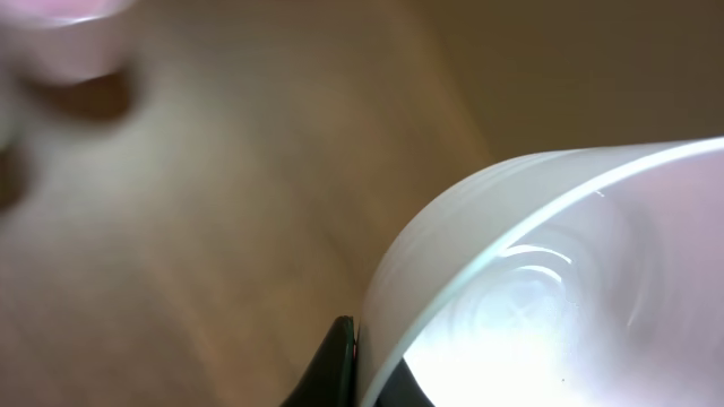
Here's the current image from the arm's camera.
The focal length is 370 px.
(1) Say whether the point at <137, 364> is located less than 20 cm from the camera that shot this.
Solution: no
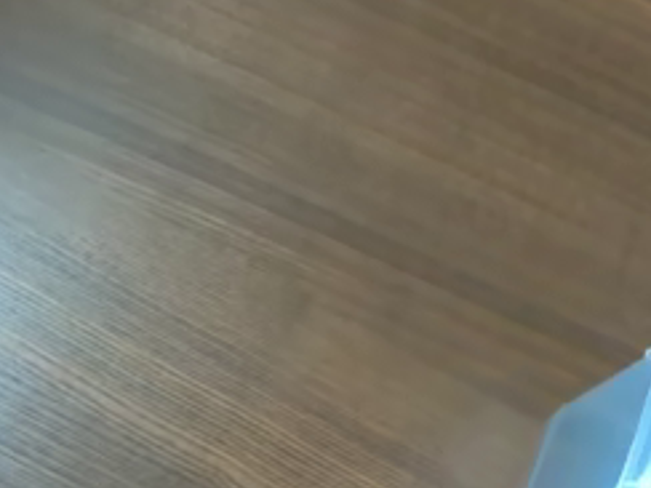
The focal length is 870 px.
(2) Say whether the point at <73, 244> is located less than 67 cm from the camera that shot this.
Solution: yes
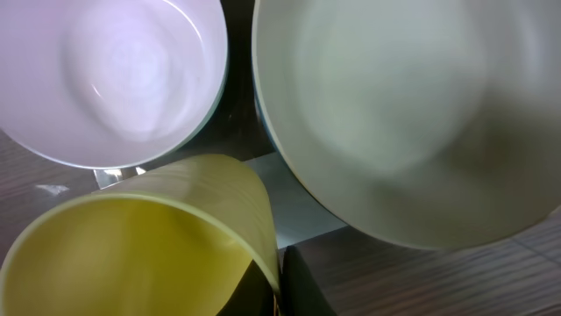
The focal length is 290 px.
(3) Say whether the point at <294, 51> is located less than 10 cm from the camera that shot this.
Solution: no
